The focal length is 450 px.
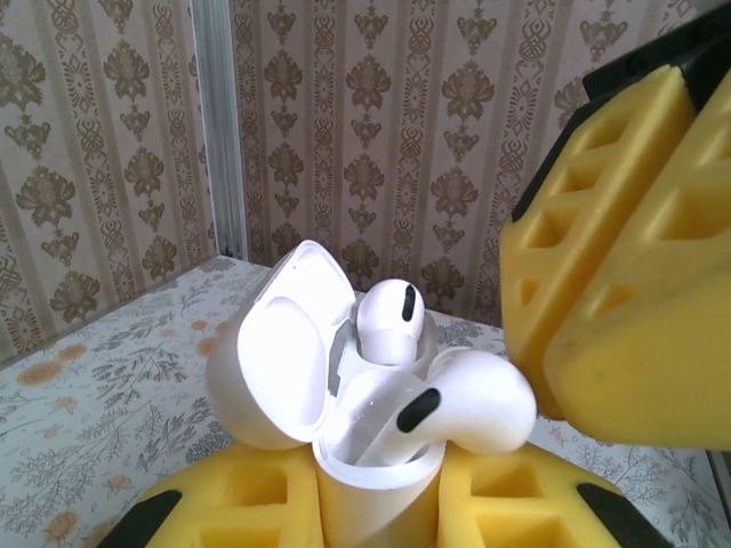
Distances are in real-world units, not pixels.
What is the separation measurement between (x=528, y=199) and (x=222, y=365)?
6.9 cm

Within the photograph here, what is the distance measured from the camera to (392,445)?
6.5cm

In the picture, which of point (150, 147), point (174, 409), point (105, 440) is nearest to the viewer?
point (105, 440)

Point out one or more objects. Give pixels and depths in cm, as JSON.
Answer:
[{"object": "open charging case", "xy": [371, 502], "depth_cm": 6.2}]

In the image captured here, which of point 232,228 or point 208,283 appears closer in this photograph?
point 208,283

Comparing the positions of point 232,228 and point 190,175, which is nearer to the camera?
point 190,175

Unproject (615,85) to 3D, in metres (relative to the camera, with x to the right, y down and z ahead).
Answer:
(0.060, -0.047, 0.108)

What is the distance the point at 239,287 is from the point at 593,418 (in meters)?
0.659

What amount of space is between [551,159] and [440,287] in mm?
608

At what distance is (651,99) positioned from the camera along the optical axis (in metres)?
0.078

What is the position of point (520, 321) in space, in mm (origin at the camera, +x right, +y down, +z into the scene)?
(24, 8, 72)

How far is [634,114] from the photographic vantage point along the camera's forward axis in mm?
80

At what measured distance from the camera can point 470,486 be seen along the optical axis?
6.2cm

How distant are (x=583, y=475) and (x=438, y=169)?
595 millimetres

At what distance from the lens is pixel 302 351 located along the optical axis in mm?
77

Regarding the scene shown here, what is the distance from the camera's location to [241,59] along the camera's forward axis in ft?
2.261

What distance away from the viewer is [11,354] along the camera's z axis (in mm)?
528

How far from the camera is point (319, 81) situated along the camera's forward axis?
65.0 cm
